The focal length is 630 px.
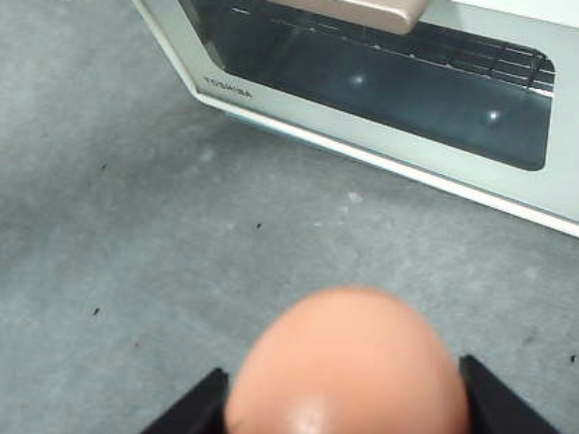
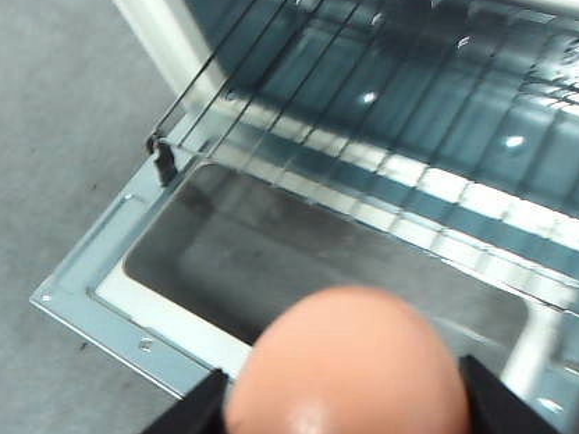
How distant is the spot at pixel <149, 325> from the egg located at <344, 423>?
329 millimeters
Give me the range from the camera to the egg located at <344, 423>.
88 millimeters
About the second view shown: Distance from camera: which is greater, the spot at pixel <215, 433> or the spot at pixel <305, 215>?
the spot at pixel <305, 215>
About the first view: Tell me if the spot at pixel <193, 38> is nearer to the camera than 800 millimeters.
yes
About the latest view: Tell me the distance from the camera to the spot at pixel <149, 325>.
401 millimeters
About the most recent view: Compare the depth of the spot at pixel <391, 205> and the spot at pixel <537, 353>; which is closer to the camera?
the spot at pixel <537, 353>
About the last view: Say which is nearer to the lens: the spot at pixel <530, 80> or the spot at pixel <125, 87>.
the spot at pixel <530, 80>
